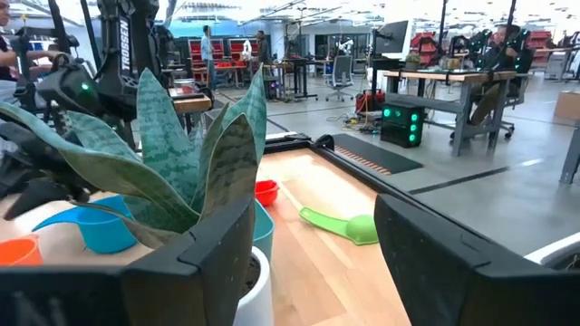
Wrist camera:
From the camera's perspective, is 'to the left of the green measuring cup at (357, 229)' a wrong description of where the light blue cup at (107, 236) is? no
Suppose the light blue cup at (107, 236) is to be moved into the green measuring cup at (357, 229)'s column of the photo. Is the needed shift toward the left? no
